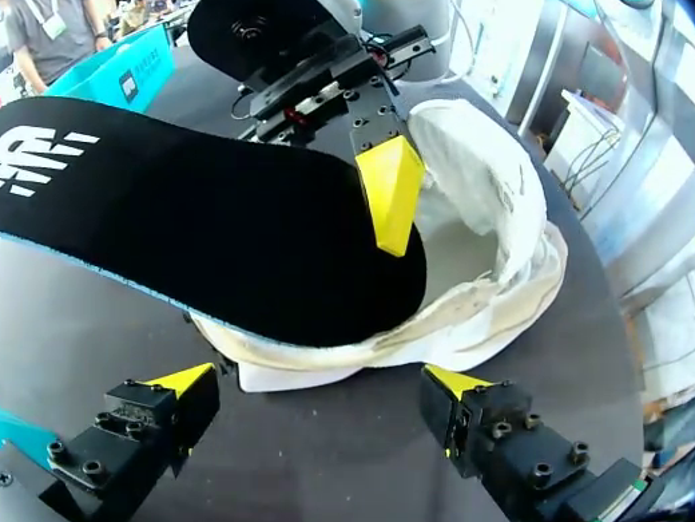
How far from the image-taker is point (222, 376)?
17.9 centimetres

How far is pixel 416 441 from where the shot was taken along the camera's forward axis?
166 millimetres

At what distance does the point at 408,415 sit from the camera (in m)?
0.176

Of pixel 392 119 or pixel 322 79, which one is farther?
pixel 322 79

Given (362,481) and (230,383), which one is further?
(230,383)

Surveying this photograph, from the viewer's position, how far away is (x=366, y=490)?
14.6cm

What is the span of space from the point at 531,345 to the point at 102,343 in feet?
1.259

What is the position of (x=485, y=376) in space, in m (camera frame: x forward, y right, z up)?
(0.191, 0.111, -0.090)

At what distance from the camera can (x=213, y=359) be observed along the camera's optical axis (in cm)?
18.5

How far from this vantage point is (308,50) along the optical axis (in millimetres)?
119

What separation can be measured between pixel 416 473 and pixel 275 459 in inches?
3.86

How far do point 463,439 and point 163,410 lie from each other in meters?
0.084

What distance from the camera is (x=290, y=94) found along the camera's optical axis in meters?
0.128

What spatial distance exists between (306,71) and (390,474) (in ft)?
0.825

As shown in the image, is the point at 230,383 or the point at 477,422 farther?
the point at 230,383

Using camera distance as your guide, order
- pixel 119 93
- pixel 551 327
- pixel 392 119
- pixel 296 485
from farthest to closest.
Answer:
1. pixel 119 93
2. pixel 551 327
3. pixel 296 485
4. pixel 392 119

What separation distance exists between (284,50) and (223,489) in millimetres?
276

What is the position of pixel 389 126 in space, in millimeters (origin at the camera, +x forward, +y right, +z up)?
(102, 18, 53)

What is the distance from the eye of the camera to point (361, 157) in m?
0.103

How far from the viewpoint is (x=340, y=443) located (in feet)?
0.535

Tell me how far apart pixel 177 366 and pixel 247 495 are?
0.112 m

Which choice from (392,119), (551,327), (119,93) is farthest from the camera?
(119,93)

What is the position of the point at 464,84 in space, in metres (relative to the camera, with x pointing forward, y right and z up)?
(0.458, 0.246, 0.353)
